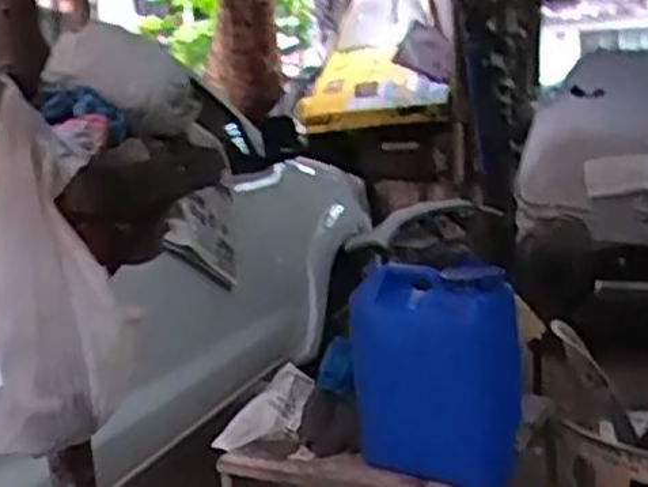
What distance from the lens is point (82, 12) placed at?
1.049 meters

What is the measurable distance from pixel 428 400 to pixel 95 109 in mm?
1081

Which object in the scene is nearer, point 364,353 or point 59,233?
point 59,233

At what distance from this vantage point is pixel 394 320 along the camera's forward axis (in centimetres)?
173.2

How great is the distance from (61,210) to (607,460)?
51.85 inches

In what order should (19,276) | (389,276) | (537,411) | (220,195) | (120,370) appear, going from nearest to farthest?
(19,276) → (120,370) → (389,276) → (537,411) → (220,195)

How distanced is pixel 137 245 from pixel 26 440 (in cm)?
28.7

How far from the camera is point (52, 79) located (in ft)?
3.456

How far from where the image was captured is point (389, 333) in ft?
5.770

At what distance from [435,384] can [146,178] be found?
37.67 inches

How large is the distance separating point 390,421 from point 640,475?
522 mm

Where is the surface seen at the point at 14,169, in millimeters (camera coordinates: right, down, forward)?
(-329, -79, 908)

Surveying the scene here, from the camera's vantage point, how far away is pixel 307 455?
6.364ft

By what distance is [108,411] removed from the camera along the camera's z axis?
3.197 feet

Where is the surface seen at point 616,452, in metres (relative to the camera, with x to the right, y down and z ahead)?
(0.596, 0.426, 1.766)

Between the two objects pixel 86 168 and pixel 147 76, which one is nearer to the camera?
pixel 86 168

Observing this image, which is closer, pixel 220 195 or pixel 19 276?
pixel 19 276

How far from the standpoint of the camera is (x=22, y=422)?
901 millimetres

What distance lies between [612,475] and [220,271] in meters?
1.337

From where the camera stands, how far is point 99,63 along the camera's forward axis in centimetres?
107.7

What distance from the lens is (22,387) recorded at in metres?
0.893

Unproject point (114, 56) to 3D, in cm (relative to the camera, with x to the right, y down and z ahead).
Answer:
(-26.4, -23.6, 108.1)

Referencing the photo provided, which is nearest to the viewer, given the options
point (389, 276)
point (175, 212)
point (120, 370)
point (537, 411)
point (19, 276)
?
point (19, 276)
